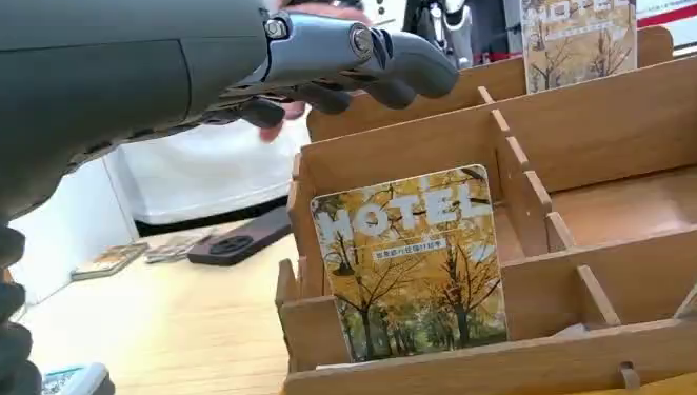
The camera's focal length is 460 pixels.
The depth of the point at x=290, y=145 is 624 mm.
The distance from the camera to the point at x=390, y=304 is 152 mm.
In the depth comparison of the point at x=538, y=2 and the point at x=456, y=224, the closer one is the point at x=456, y=224.
